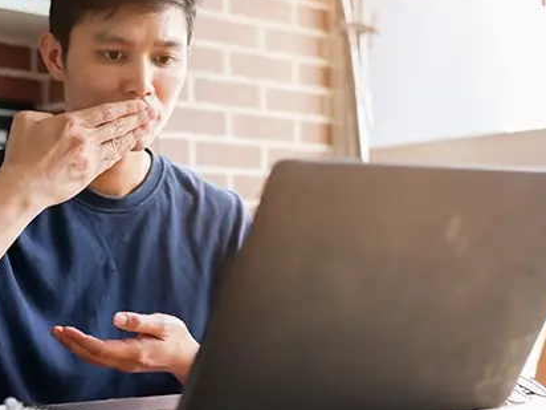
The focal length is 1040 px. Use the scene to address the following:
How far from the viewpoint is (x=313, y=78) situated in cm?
265

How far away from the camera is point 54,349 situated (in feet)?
4.44

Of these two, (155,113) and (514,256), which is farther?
(155,113)

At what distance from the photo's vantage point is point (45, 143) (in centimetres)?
114

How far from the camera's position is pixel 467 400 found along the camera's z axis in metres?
0.98

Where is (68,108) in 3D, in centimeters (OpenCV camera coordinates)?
(-29, -14, 145)

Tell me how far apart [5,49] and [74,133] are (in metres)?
1.34

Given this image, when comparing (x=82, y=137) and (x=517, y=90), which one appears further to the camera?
(x=517, y=90)

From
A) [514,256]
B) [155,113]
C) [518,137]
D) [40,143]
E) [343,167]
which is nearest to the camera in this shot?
[343,167]

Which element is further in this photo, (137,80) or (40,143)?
(137,80)

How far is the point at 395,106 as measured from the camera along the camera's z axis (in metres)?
2.60

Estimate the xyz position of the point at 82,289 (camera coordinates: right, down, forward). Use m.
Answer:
(-0.26, 0.11, 1.39)

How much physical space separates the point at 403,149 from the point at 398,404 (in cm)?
167

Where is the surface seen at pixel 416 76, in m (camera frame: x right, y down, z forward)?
(0.35, -0.31, 2.56)

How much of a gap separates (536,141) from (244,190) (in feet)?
2.22

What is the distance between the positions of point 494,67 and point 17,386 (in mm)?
1474

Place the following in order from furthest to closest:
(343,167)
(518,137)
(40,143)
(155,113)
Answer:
(518,137)
(155,113)
(40,143)
(343,167)

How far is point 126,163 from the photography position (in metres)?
1.48

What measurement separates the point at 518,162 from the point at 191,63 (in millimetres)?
760

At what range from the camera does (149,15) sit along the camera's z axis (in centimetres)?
136

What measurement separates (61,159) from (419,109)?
1535mm

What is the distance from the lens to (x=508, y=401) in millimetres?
1106

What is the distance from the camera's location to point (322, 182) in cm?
73
